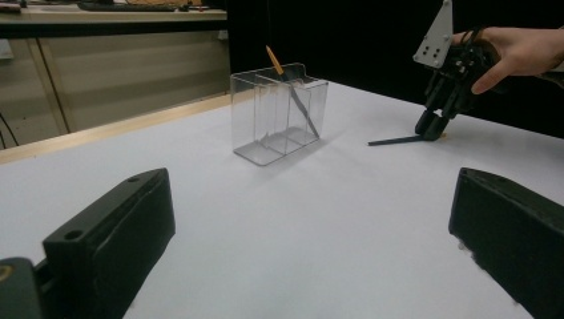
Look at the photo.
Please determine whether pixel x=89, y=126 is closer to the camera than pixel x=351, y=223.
no

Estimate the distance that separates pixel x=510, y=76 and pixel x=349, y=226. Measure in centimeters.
33.5 centimeters

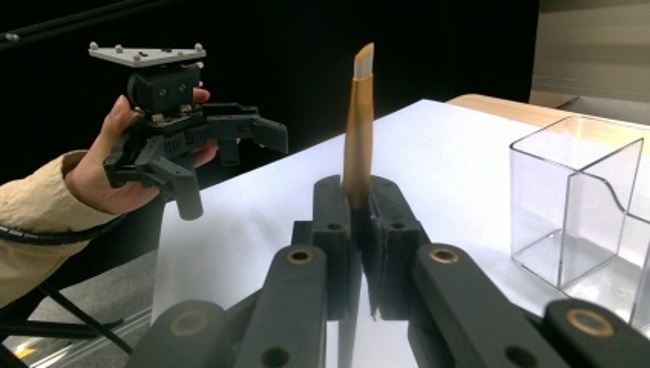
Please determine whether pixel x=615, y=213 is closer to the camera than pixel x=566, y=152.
yes

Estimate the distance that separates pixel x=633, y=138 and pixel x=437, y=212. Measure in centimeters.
16.6 centimeters

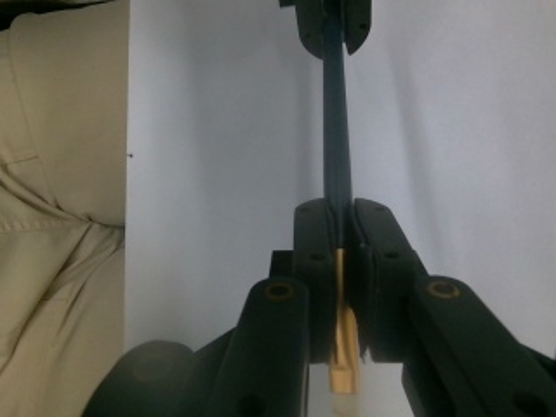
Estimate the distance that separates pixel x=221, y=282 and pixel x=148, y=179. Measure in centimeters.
5.9 centimeters

